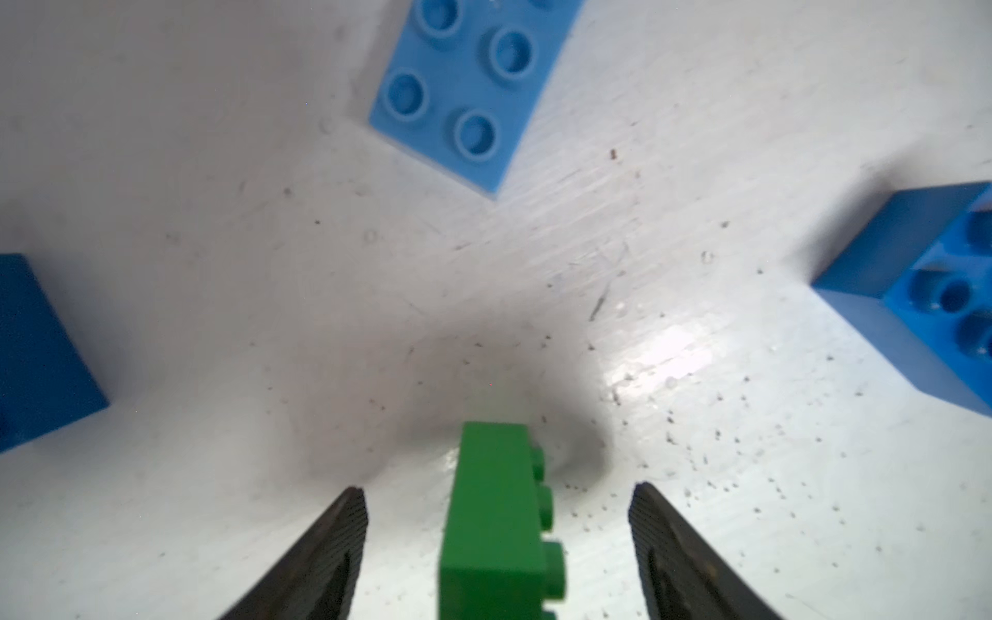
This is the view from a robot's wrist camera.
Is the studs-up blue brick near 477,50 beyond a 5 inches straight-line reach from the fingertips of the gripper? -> Nope
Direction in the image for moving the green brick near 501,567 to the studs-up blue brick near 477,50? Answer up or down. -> Up
